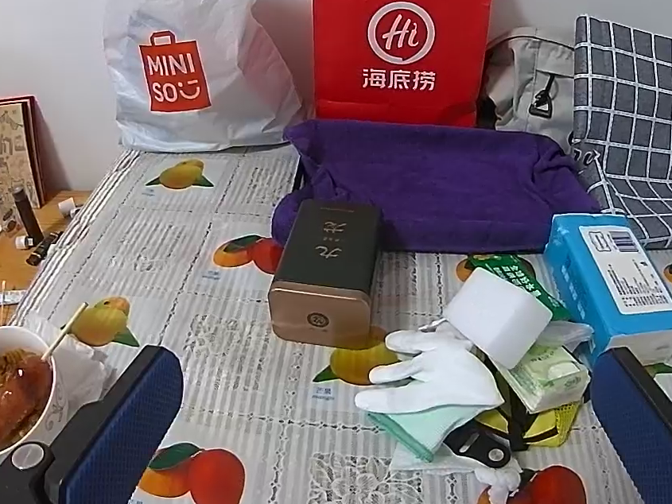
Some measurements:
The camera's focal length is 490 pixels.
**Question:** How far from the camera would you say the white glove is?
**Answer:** Around 331 millimetres.

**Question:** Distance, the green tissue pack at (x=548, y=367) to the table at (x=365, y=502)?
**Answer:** Around 161 millimetres.

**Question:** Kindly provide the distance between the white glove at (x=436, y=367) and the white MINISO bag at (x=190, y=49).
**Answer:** Around 430 millimetres.

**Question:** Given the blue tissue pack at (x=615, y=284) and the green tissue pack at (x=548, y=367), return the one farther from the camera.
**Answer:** The blue tissue pack.

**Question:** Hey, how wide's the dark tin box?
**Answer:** Around 76 millimetres.

